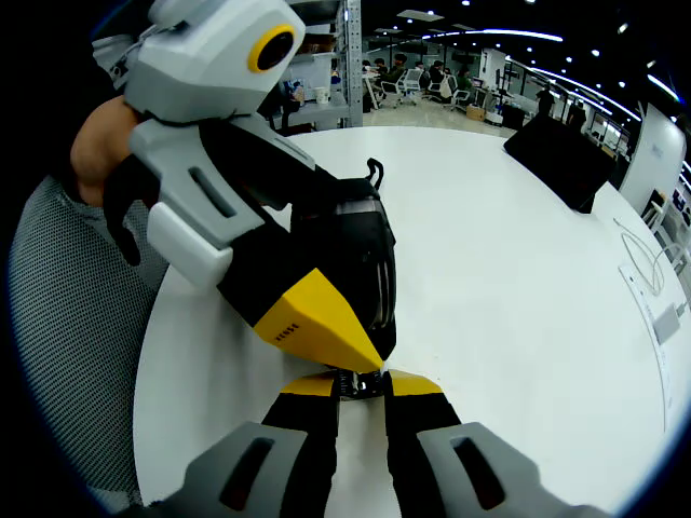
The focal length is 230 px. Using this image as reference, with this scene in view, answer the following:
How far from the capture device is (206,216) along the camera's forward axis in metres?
0.061

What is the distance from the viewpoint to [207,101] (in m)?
0.068

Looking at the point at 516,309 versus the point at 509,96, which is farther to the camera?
the point at 509,96

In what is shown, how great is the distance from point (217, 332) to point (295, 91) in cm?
107.2

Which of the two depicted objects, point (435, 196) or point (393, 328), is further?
point (435, 196)

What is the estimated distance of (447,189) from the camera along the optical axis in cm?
25.2

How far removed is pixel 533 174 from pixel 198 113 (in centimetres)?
48.4

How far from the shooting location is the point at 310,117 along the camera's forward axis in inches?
31.15

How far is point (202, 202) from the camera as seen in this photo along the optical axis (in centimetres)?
6.2

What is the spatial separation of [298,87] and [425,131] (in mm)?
758

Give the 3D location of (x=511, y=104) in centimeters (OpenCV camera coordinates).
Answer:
(334.1, -344.7, 311.2)

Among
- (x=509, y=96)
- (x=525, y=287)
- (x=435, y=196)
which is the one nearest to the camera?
(x=525, y=287)

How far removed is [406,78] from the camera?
10.947ft

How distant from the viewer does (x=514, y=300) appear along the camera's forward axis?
0.492ft

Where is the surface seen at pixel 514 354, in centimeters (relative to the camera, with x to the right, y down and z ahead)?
(11.1, 6.2, 12.2)

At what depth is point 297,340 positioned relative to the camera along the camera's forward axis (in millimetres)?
77

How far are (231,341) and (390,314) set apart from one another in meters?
0.114

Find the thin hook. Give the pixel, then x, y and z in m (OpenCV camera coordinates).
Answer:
[356,383], at (0.001, 0.062, 0.109)
